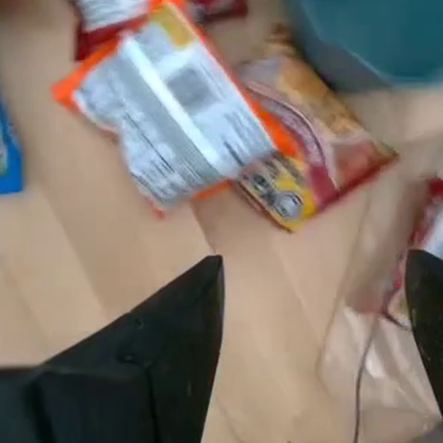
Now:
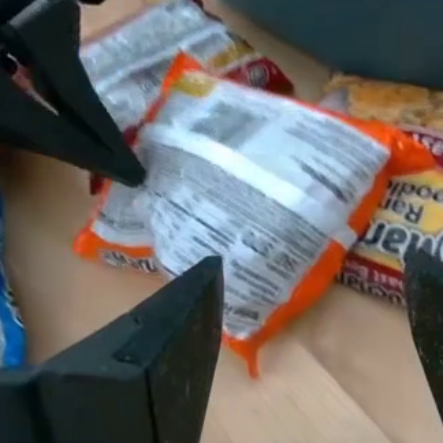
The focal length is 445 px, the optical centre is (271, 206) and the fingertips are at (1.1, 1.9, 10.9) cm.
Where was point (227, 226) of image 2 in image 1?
[173, 161]
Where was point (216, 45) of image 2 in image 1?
out of view
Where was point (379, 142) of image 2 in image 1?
[273, 142]
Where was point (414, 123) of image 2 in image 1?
[305, 112]
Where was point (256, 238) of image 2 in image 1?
[187, 174]
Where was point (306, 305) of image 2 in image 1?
[202, 197]
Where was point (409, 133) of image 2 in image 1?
[298, 122]
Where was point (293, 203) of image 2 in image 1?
[212, 161]
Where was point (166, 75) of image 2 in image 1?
out of view
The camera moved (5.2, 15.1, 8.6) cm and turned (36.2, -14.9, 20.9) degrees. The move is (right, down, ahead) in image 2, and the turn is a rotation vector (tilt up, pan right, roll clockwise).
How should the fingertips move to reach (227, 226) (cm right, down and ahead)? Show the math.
In image 1: (173, 161)
Lens distortion: small
With the camera's turn undone = (173, 161) rotated by (-36.2, 14.9, -20.9) degrees = (332, 483)
Shift in y = 483 - 226 = 257 px
Pixels from centre = 483 - 206 = 277 px
Depth = (focal length * move down - pixels from centre * move ahead) / shift = (445 * 15.1 - 277 * 8.6) / 257 = (6719.5 - 2382.2) / 257 = 4337.3 / 257 = 16.9 cm
Right of the camera = (x - centre x) * depth / focal length = (227 - 271) * 16.9 / 445 = -1.7 cm
Down from the camera = (y - centre y) * depth / focal length = (226 - 206) * 16.9 / 445 = 0.8 cm
Offset = (right, down, depth) - fingertips = (-1.7, 0.8, 16.9) - (1.1, 1.9, 10.9) = (-2.8, -1.1, 6.0) cm
Is that point where the fingertips would close? no
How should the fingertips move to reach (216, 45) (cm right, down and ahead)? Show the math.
In image 1: out of view, so can't triangulate
Depth ~ 26.6 cm
Right of the camera = (x - centre x) * depth / focal length = (216 - 271) * 26.6 / 445 = -3.3 cm
Down from the camera = (y - centre y) * depth / focal length = (45 - 206) * 26.6 / 445 = -9.6 cm
Offset = (right, down, depth) - fingertips = (-3.3, -9.6, 26.6) - (1.1, 1.9, 10.9) = (-4.4, -11.5, 15.7) cm
Is that point where the fingertips would close? no
